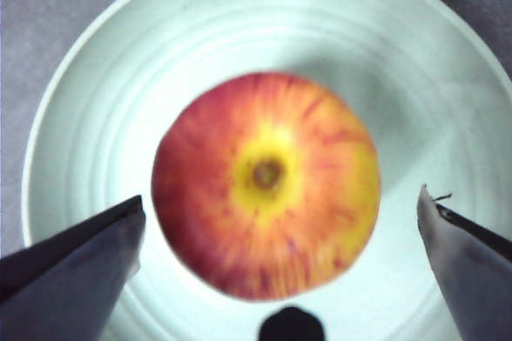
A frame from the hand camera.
Does the red apple at 266,185 lie closer to the camera than the green plate at 262,10, or farther from it?

Closer.

On screen, must the green plate at 262,10 move down or up to reach the red apple at 266,185?

Down.

